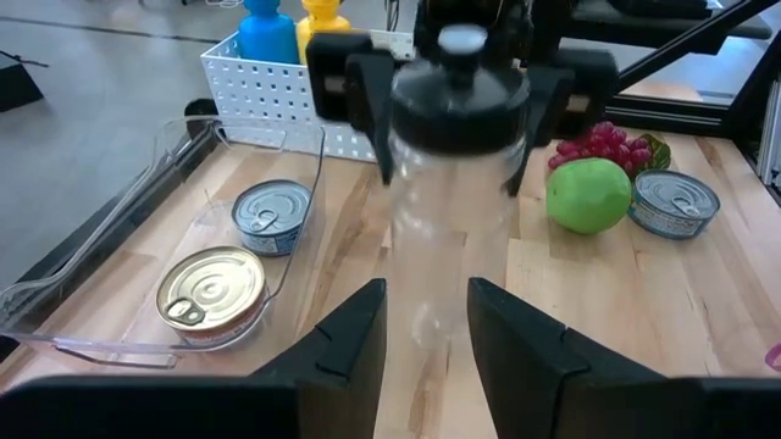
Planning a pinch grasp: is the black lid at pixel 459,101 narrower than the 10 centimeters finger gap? yes
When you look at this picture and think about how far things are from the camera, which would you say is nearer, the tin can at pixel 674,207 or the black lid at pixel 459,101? black lid
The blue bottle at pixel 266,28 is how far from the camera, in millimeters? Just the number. 504
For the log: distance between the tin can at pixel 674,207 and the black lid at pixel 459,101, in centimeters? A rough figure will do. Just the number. 38
